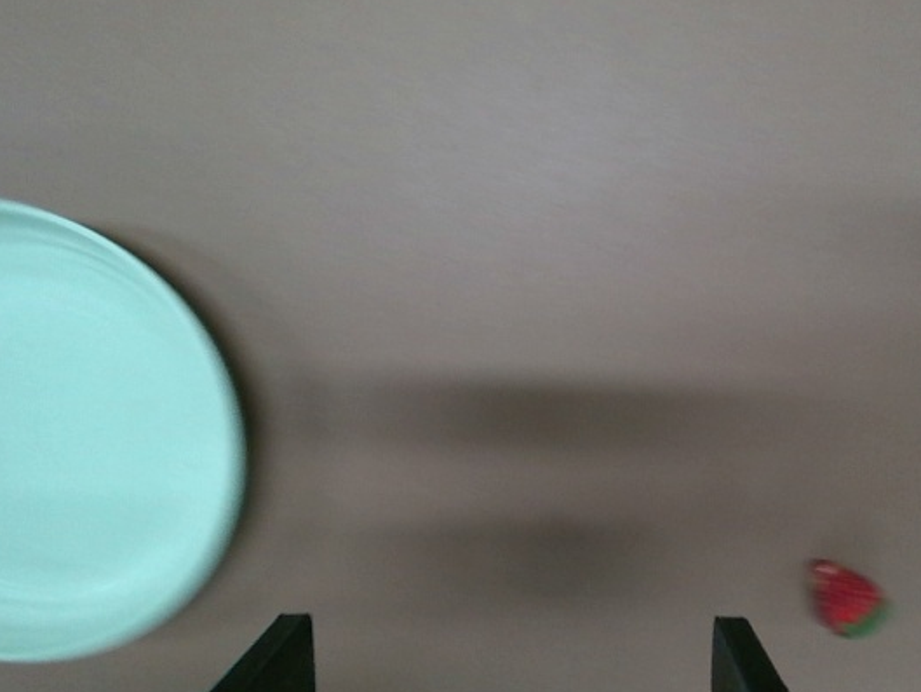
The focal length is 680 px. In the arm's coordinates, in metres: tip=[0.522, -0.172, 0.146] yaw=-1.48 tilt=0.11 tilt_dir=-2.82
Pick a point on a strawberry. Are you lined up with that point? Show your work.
Strawberry: pixel (848, 598)
Where the gripper would land: (527, 446)
Offset right in the picture: about 0.150 m
Offset up in the picture: about -0.073 m
Picture right, in the arm's axes = (cos(yaw), sin(yaw)) = (cos(-1.48), sin(-1.48)) = (0.091, -0.996)
Picture up, in the arm's axes = (-sin(yaw), cos(yaw)) = (0.996, 0.091)
Move = offset right * picture right + offset up * picture up = 0.150 * (0.091, -0.996) + (-0.073) * (0.996, 0.091) = (-0.059, -0.156) m
Target = tip + move = (0.522, -0.172) + (-0.059, -0.156) = (0.463, -0.328) m
Distance to move = sqrt((-0.059)^2 + (-0.156)^2) = 0.167 m
Lined up (within 0.02 m)? 0.167 >= 0.02, so no
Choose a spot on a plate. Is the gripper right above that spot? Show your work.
Plate: pixel (82, 440)
Where the gripper would land: (527, 446)
Offset right in the picture: about -0.201 m
Offset up in the picture: about 0.008 m
Picture right, in the arm's axes = (cos(yaw), sin(yaw)) = (cos(-1.48), sin(-1.48)) = (0.091, -0.996)
Picture up, in the arm's axes = (-sin(yaw), cos(yaw)) = (0.996, 0.091)
Move = offset right * picture right + offset up * picture up = -0.201 * (0.091, -0.996) + 0.008 * (0.996, 0.091) = (-0.010, 0.201) m
Target = tip + move = (0.522, -0.172) + (-0.010, 0.201) = (0.512, 0.029) m
Distance to move = sqrt((-0.010)^2 + 0.201^2) = 0.201 m
Lined up (within 0.02 m)? 0.201 >= 0.02, so no
